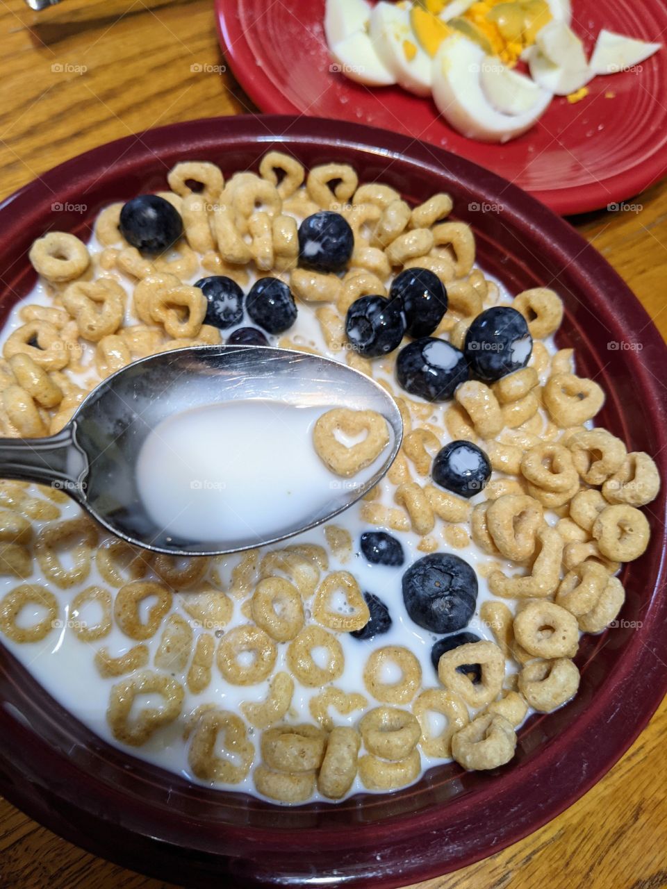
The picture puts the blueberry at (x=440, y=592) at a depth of 7 inches.
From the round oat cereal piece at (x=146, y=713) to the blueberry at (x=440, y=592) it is 2 inches.
